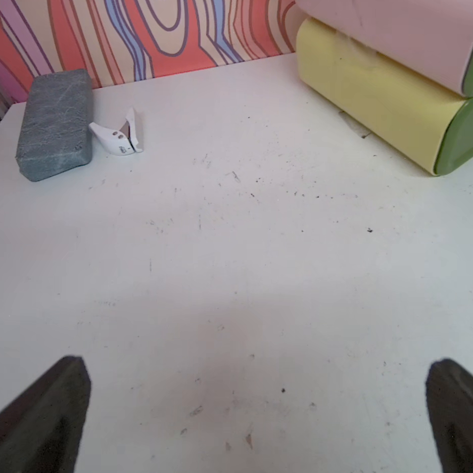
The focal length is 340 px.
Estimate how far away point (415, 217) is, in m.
0.27
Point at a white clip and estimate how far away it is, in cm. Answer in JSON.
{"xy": [119, 142], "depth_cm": 35.4}
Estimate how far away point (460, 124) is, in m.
0.24
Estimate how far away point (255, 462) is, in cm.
18.4
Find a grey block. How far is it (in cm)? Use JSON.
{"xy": [55, 135], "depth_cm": 35.9}
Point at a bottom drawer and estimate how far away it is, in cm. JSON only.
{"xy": [439, 127], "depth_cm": 24.8}
